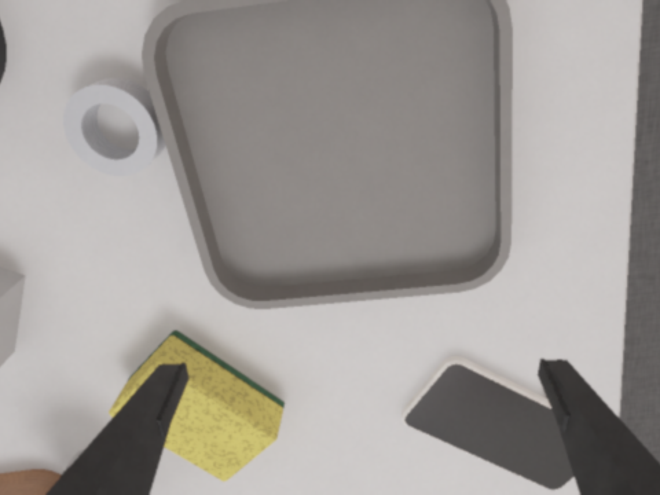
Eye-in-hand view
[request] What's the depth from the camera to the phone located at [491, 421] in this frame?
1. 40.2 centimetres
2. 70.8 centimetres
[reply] 1. 40.2 centimetres
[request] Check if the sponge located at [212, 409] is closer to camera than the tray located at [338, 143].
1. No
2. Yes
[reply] 1. No
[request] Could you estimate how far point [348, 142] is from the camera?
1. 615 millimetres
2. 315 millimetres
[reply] 2. 315 millimetres
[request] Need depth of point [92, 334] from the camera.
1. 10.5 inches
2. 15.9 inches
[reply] 2. 15.9 inches
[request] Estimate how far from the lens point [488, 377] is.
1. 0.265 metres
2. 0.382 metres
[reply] 2. 0.382 metres
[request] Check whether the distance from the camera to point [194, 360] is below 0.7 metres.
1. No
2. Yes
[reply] 2. Yes
